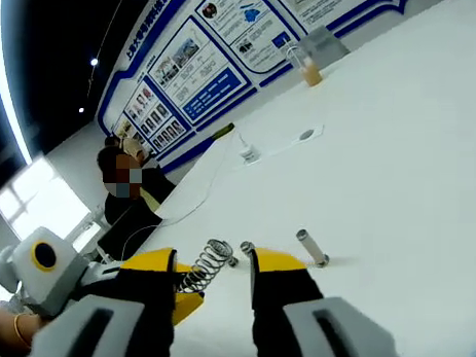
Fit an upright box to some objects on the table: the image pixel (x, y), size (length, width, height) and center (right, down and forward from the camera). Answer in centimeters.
metal cylinder: [321, 259]; [1.5, 0.6, 5.5]; [8.1, 7.7, 21.1] cm

